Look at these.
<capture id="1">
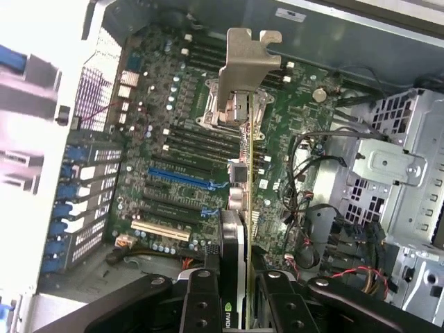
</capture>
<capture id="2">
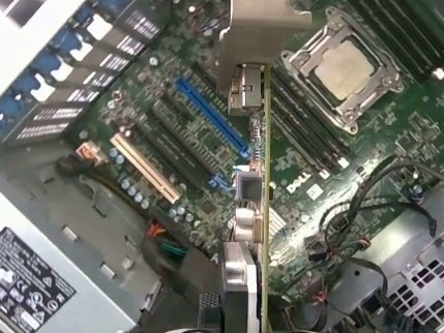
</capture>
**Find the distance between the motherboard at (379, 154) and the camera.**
Along the camera's viewing axis, the motherboard at (379, 154) is 15.3 inches out.

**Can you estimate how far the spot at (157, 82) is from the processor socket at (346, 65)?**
The estimated distance from the spot at (157, 82) to the processor socket at (346, 65) is 6.9 inches.

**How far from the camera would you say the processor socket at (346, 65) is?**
Looking through the camera, the processor socket at (346, 65) is about 14.7 inches away.

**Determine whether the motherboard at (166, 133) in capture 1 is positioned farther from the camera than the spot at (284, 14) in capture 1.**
yes

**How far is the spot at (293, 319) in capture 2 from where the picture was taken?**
Measured from the camera, the spot at (293, 319) in capture 2 is 16.3 inches away.

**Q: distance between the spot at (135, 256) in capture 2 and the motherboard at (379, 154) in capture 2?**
The segment joining the spot at (135, 256) in capture 2 and the motherboard at (379, 154) in capture 2 has a length of 9.6 inches.

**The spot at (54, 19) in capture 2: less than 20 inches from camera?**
yes

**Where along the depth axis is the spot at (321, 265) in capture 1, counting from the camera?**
The spot at (321, 265) in capture 1 lies at roughly 14.5 inches from the camera.

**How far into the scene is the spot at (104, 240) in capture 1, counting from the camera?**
The spot at (104, 240) in capture 1 appears at a camera distance of 16.0 inches.

